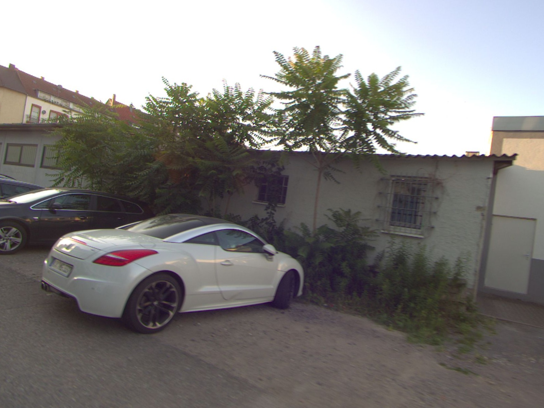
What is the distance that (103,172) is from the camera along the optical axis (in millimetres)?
11444

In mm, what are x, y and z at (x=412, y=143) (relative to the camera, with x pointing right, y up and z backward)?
(2835, 1158, -6670)

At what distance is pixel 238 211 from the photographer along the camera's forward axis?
9640mm

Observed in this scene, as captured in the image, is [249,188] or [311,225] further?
[249,188]

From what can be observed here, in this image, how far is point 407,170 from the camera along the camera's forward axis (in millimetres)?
7335

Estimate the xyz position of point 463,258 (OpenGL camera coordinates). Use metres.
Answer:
(3.75, -1.02, -6.39)

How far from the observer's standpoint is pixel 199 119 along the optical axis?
8.61 m

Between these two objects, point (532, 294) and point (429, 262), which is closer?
point (429, 262)

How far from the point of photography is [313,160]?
8.54 meters

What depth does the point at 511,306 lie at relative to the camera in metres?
7.49

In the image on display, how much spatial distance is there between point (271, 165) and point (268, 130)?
1191mm

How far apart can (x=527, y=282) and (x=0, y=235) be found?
12571mm

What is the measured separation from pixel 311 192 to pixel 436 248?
10.4 ft

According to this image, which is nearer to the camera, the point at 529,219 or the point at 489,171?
the point at 489,171

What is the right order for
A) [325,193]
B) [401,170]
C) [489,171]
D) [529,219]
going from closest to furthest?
[489,171]
[401,170]
[325,193]
[529,219]

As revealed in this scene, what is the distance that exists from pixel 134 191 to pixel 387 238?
7.87 meters

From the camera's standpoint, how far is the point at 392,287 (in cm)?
651

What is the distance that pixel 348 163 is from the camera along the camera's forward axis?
317 inches

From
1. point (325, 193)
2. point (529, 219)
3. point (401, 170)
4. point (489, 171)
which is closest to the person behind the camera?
point (489, 171)

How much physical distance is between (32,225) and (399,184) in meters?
7.95

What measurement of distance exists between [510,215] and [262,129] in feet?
24.3

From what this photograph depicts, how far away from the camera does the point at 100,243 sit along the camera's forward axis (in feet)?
12.5

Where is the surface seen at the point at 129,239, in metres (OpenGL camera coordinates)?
(-1.71, -0.42, -4.11)
